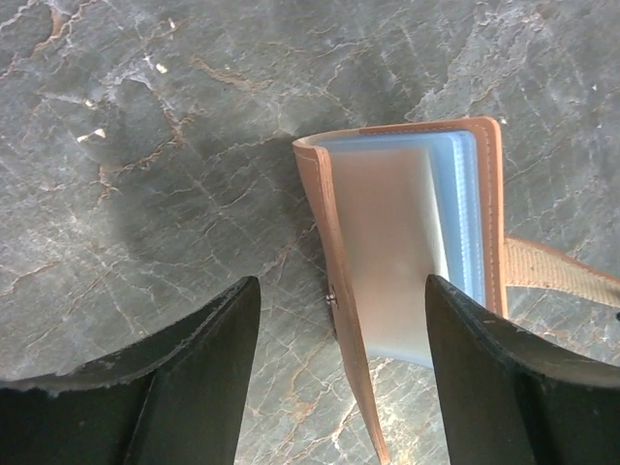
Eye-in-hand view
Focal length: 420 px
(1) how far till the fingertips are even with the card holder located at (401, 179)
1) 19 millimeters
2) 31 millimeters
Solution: 1
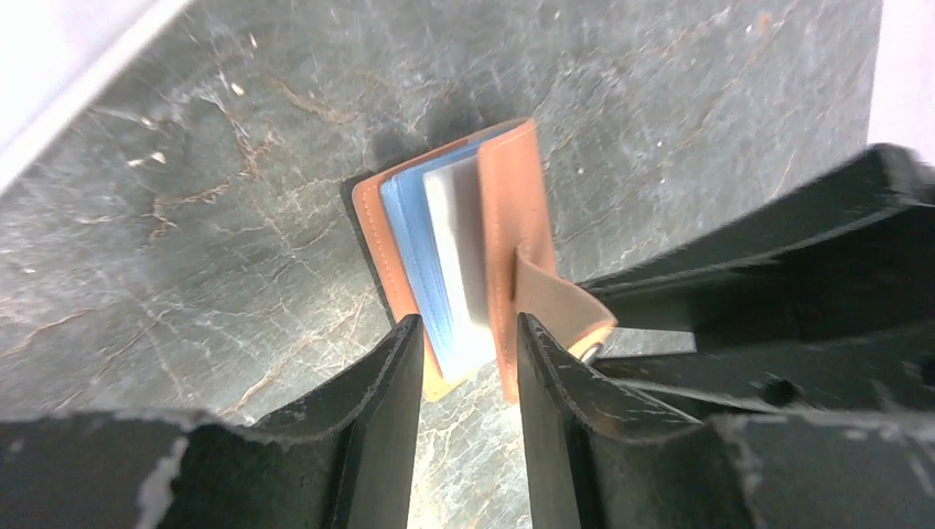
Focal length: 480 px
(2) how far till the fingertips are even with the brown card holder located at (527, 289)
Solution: 16 millimeters.
